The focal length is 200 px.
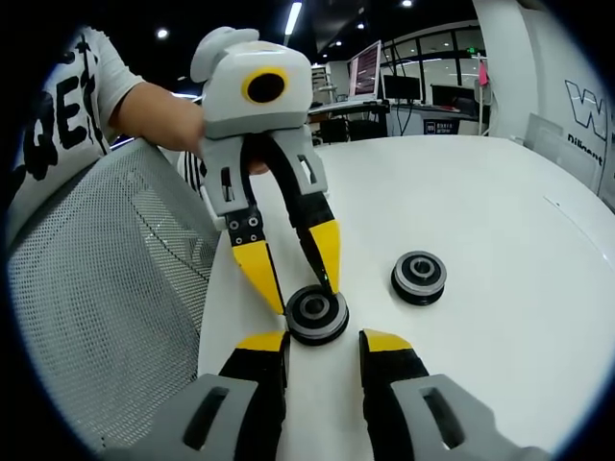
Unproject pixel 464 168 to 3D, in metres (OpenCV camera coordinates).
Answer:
(0.302, -0.139, 0.318)

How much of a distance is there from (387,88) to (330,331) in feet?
8.762

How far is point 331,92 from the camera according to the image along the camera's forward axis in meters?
3.355

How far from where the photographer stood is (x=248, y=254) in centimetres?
11.6

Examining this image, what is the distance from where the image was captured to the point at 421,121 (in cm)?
154.6

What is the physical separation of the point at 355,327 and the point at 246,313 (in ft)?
0.293

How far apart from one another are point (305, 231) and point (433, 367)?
127 millimetres

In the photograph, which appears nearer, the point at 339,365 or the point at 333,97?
the point at 339,365

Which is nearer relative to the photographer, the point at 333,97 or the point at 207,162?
the point at 207,162

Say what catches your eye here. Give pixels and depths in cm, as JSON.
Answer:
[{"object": "metal wheel", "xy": [318, 313], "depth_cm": 12.6}]

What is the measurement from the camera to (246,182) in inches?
5.18

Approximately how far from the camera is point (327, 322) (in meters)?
0.122

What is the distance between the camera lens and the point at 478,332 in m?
0.101

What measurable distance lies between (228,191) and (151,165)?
18.2 cm

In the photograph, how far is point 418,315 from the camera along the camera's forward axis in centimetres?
12.9

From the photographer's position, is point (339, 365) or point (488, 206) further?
point (488, 206)

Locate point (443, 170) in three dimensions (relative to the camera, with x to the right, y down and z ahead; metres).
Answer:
(0.240, -0.125, 0.317)

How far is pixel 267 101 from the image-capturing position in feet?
0.347
